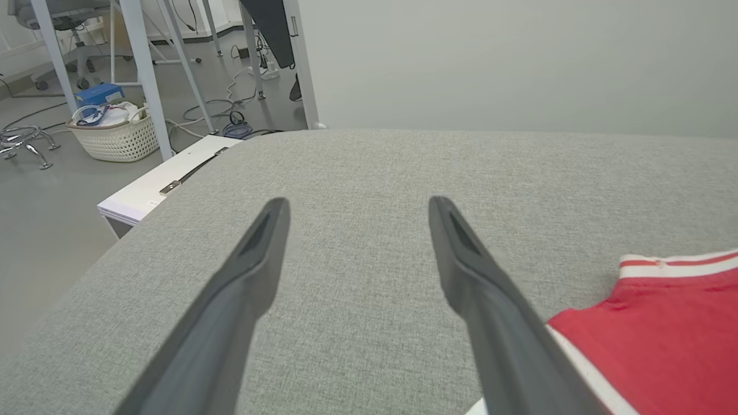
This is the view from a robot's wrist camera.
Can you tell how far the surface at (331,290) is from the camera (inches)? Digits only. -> 9.5
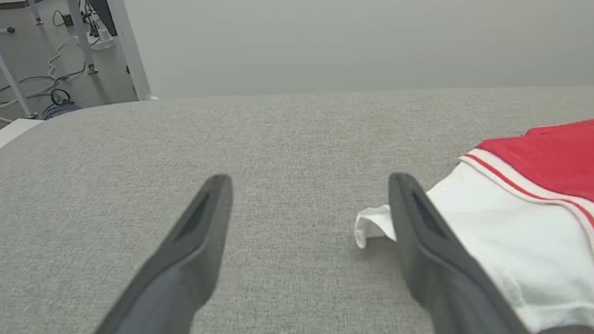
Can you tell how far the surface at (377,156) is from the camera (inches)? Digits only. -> 12.3
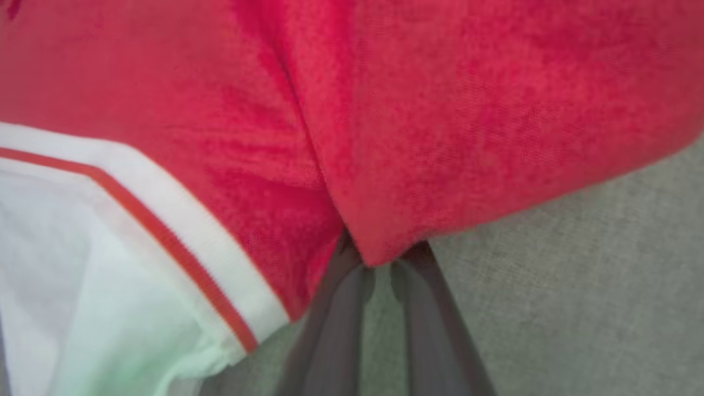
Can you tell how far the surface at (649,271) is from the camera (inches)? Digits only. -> 3.9
